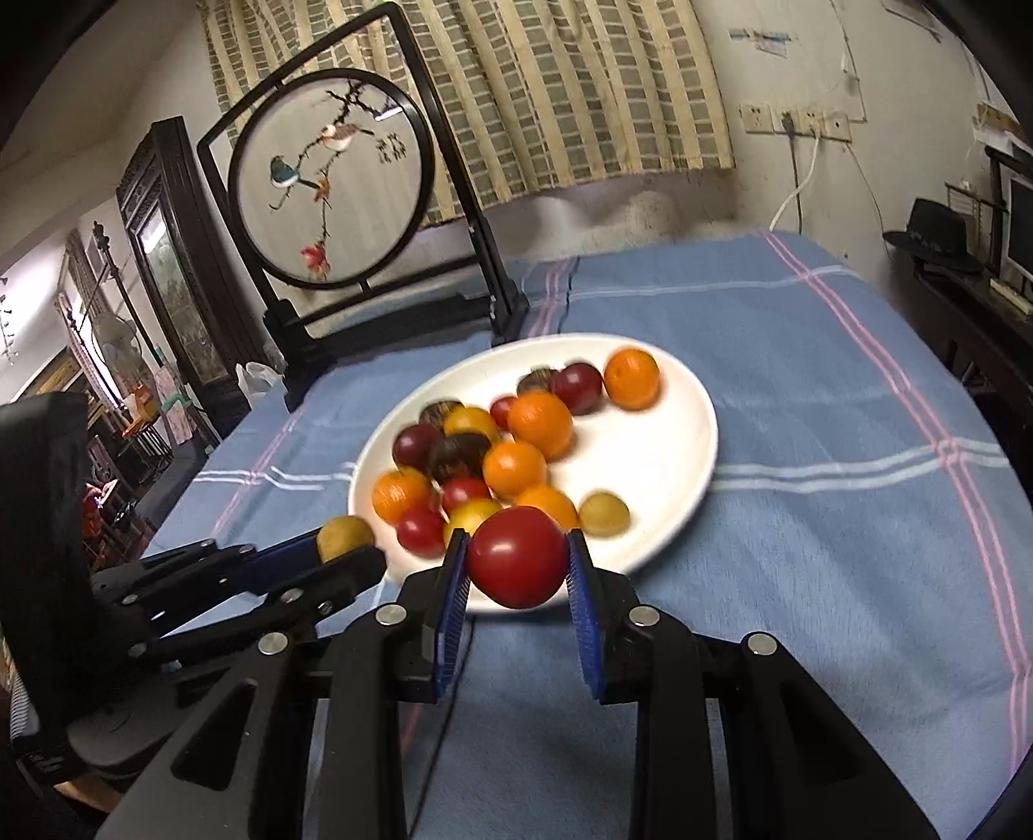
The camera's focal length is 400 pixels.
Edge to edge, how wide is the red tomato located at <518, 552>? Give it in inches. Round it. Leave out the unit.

1

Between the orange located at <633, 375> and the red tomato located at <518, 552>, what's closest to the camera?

red tomato

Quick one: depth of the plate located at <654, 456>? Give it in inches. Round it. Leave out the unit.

10

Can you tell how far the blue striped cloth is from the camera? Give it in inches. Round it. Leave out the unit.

11

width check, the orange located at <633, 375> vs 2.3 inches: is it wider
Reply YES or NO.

NO

